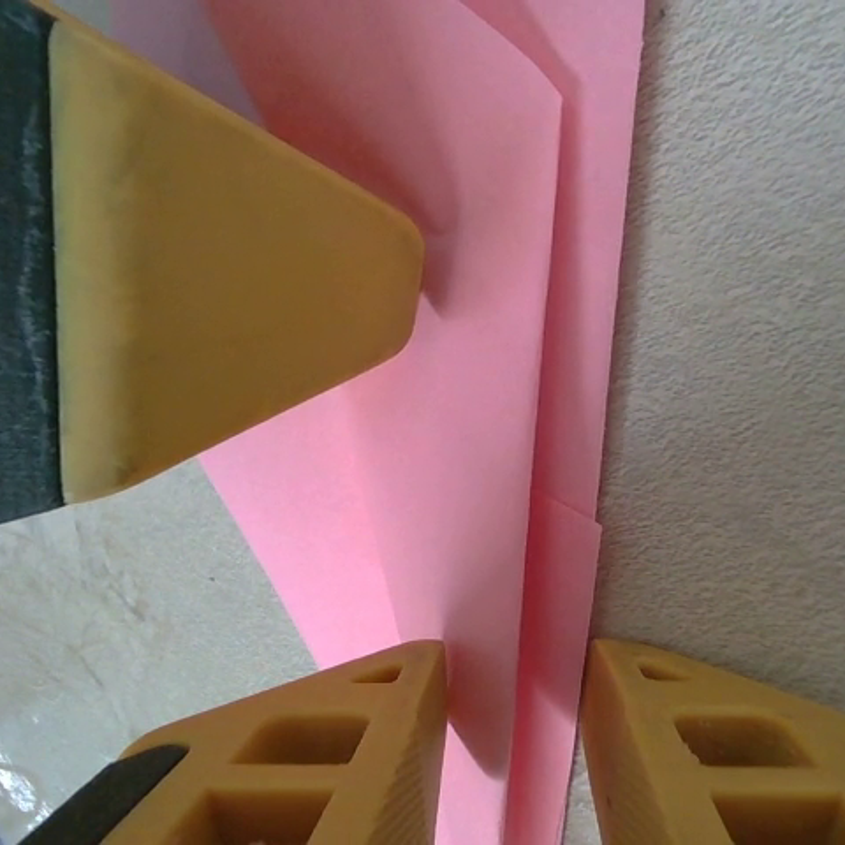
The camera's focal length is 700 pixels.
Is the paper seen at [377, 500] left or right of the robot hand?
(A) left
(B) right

(A) left

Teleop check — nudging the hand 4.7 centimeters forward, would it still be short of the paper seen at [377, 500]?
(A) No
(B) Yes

(A) No

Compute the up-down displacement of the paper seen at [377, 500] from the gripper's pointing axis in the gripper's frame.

up: 1.4 centimeters

